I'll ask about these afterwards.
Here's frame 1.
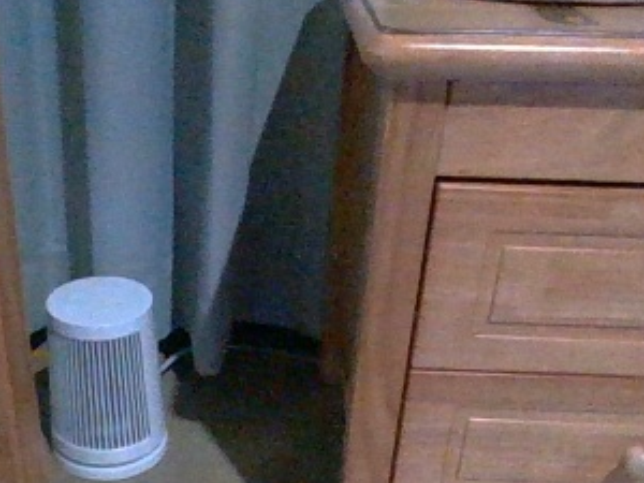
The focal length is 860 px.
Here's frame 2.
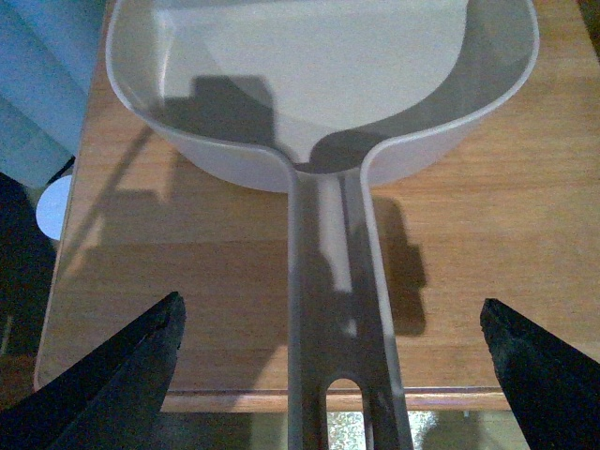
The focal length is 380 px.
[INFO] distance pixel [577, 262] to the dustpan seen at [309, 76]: 0.18 meters
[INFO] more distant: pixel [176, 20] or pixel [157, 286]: pixel [176, 20]
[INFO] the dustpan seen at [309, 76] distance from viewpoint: 0.23 meters
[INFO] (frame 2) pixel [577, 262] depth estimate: 0.19 meters
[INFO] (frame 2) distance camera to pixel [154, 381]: 0.09 meters
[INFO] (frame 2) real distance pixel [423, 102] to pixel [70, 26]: 0.35 meters
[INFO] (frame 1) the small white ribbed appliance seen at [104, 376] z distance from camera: 0.84 meters
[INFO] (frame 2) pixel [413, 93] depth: 0.23 meters
